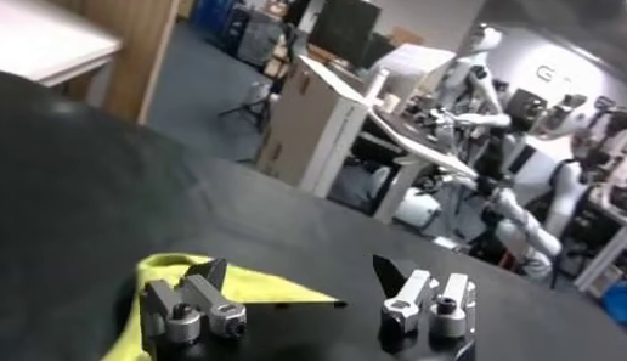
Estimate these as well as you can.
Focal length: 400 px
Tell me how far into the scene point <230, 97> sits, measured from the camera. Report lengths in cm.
roughly 403.6 cm

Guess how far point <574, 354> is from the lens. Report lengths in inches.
roughly 24.4 in

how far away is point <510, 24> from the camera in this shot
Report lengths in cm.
roughly 603.0 cm

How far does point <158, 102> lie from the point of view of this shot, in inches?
roughly 119.8 in

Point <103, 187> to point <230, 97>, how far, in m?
roughly 3.764 m

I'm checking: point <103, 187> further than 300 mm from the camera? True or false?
true

